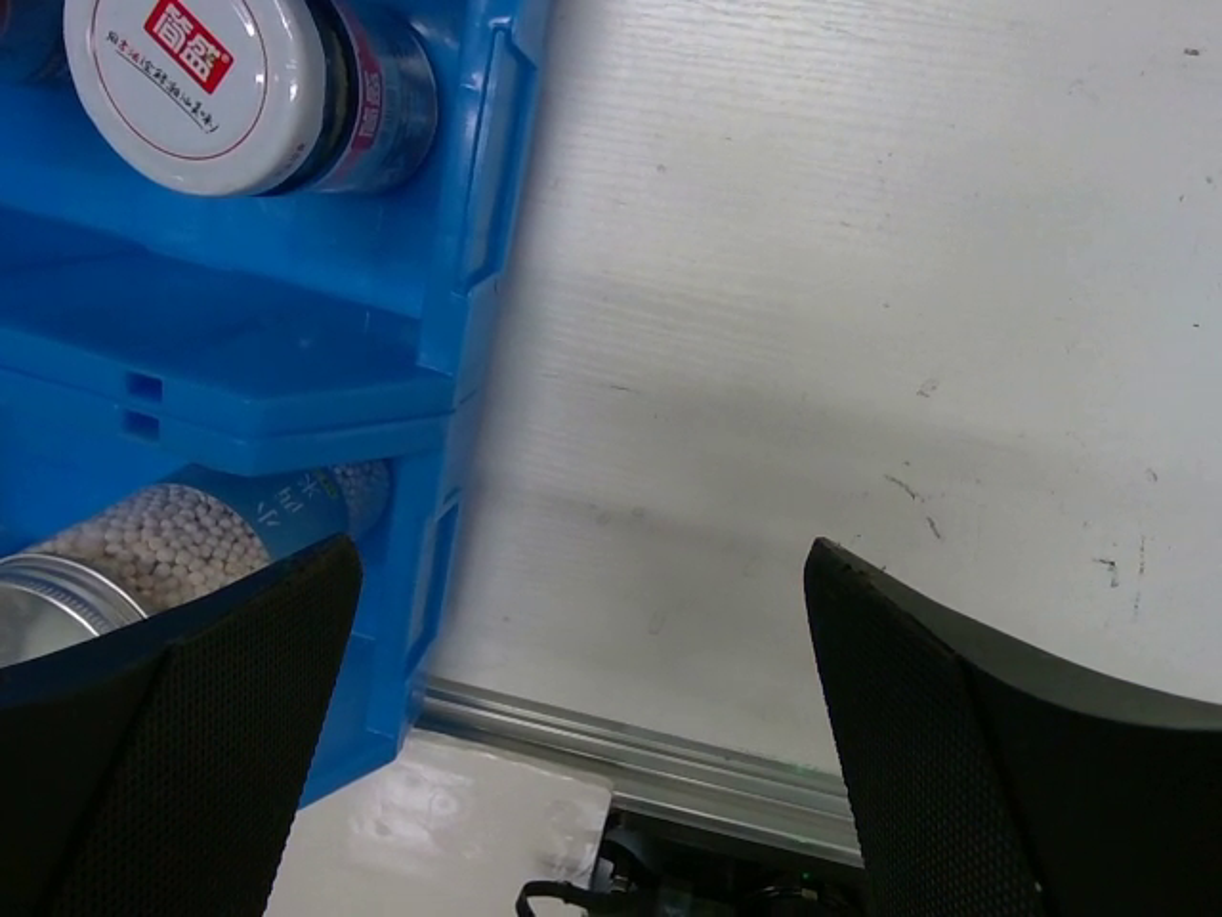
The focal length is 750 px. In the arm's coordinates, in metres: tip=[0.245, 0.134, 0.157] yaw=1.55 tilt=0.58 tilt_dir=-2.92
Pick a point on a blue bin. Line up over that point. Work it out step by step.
Blue bin: at (249, 344)
Going straight down, the gripper lands at: (657, 389)
Offset right in the image ≈ -0.117 m
Offset up in the image ≈ 0.026 m
Image right, in the arm's axes = (cos(yaw), sin(yaw)) = (cos(1.55), sin(1.55)) = (0.021, 1.000)
Image up, in the arm's axes = (-sin(yaw), cos(yaw)) = (-1.000, 0.021)
Move = offset right × image right + offset up × image up = -0.117 × (0.021, 1.000) + 0.026 × (-1.000, 0.021) = (-0.028, -0.116) m
Goal = tip + move = (0.245, 0.134) + (-0.028, -0.116) = (0.217, 0.018) m
Distance to move = √((-0.028)² + (-0.116)²) = 0.119 m
Already lined up (within 0.02 m)? 0.119 ≥ 0.02, so no
